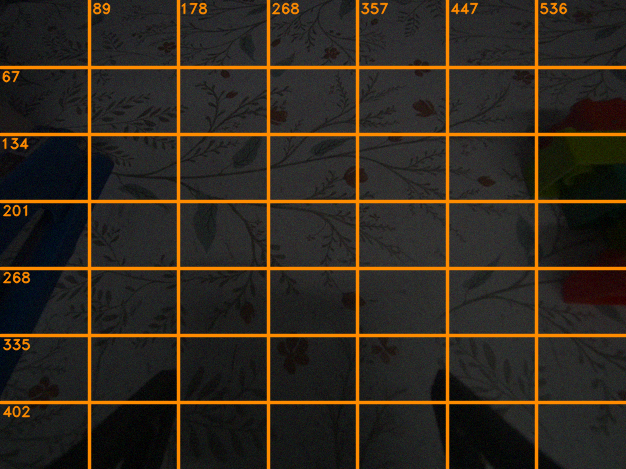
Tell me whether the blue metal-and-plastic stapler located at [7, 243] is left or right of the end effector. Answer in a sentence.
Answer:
In this image, the blue metal-and-plastic stapler located at [7, 243] sits on the gripper's left.
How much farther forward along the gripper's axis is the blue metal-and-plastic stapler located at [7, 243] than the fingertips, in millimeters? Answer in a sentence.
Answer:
The approach-axis offset between the TCP and the blue metal-and-plastic stapler located at [7, 243] is 54 mm.
